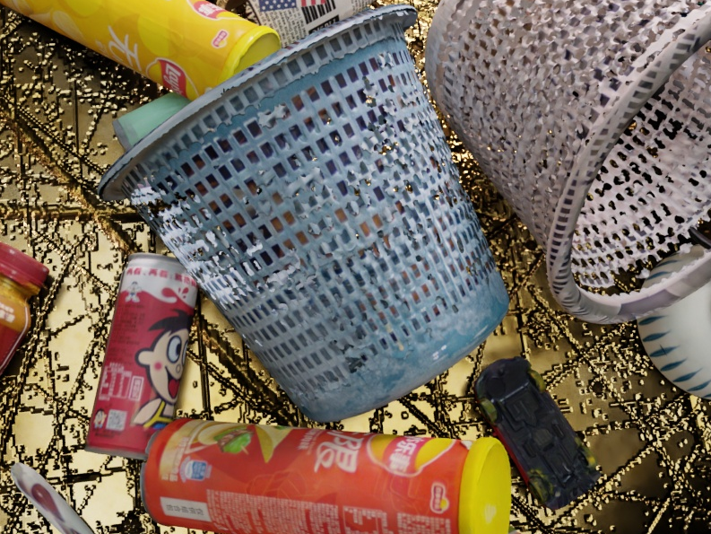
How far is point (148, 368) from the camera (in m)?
0.528
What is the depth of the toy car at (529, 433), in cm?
57.2
